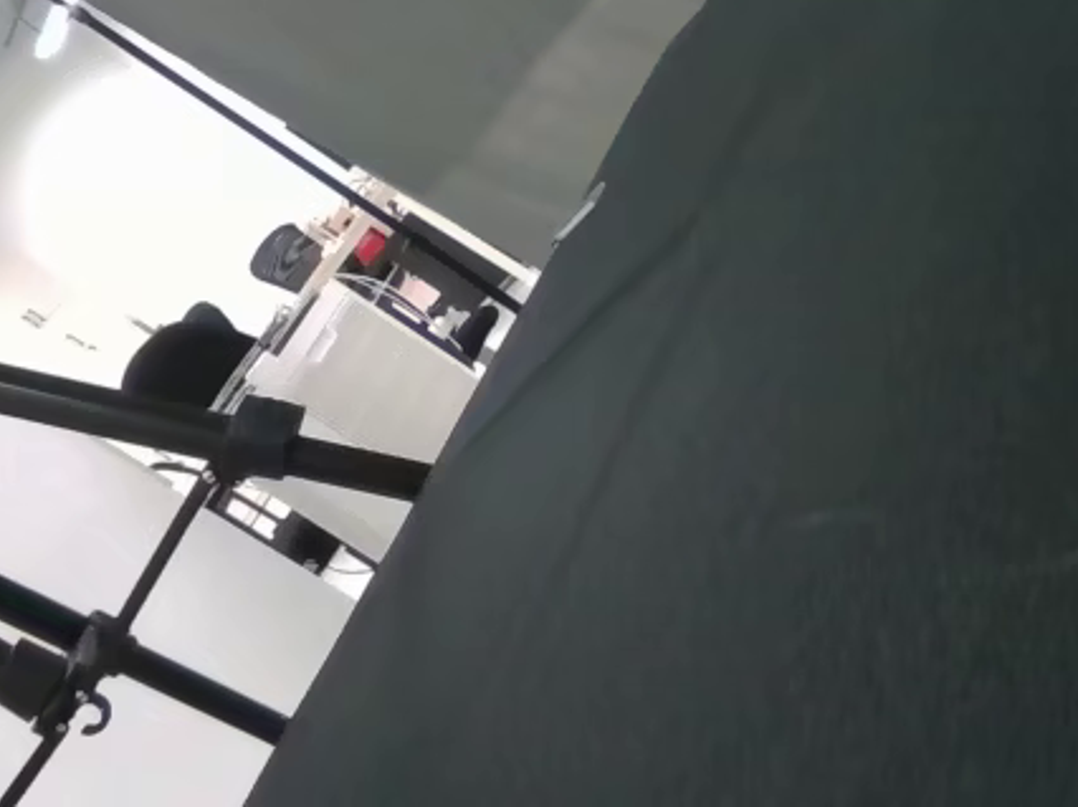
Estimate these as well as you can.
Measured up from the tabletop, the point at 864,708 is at 0.0 inches.
